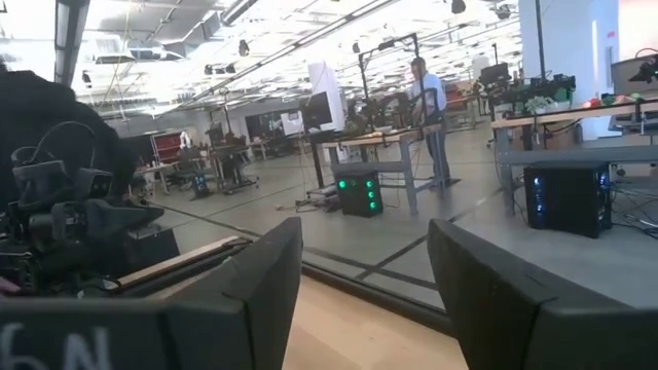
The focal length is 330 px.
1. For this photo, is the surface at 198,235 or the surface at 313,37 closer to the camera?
surface at 198,235
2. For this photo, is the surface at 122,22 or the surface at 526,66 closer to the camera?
surface at 526,66
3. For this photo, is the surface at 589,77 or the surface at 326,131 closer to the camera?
surface at 589,77
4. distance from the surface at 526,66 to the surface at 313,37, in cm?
272
